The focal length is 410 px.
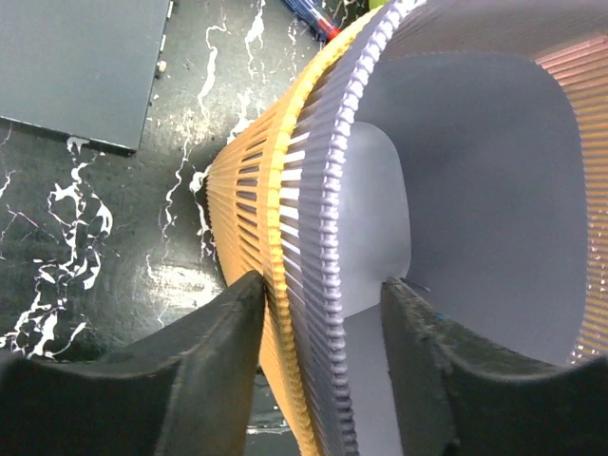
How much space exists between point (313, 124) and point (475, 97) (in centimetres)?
19.6

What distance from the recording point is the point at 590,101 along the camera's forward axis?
229 millimetres

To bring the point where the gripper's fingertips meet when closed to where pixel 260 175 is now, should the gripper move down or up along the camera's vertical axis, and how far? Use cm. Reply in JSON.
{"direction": "up", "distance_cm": 3.7}

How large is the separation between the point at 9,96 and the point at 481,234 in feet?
1.223

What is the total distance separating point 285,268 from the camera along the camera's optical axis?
0.131 m

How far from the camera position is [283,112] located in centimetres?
13.3

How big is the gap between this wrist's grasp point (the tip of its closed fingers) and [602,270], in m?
0.195

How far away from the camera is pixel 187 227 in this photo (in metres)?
0.411

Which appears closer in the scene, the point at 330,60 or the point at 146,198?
the point at 330,60

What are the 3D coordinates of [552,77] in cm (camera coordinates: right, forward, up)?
(14.8, 23.5, 9.0)

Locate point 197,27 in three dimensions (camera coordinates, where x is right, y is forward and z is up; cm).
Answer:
(-10.0, 39.2, 18.9)

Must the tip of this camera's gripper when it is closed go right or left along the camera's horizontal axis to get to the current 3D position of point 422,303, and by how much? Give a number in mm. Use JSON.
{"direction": "right", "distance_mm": 25}

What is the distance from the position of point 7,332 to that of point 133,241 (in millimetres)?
128

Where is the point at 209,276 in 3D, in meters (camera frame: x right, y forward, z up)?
(-0.096, 0.425, -0.050)

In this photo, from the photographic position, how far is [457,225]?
341mm

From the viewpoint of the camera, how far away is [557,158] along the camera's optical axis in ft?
0.840

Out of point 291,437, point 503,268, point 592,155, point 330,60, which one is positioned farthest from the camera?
point 291,437

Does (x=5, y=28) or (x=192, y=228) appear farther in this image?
(x=192, y=228)

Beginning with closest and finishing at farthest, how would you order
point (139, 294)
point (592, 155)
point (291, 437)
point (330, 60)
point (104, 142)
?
point (330, 60) < point (592, 155) < point (104, 142) < point (139, 294) < point (291, 437)

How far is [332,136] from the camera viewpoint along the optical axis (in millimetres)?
105

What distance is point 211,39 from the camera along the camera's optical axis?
397mm

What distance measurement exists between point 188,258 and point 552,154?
0.327 m

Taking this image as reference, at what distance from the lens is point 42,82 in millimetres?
319

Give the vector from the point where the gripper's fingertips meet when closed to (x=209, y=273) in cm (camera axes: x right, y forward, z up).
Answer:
(-10.2, 27.5, -2.7)

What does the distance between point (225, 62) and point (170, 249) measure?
0.190 metres

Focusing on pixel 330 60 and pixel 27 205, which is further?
pixel 27 205

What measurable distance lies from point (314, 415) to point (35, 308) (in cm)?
34.1
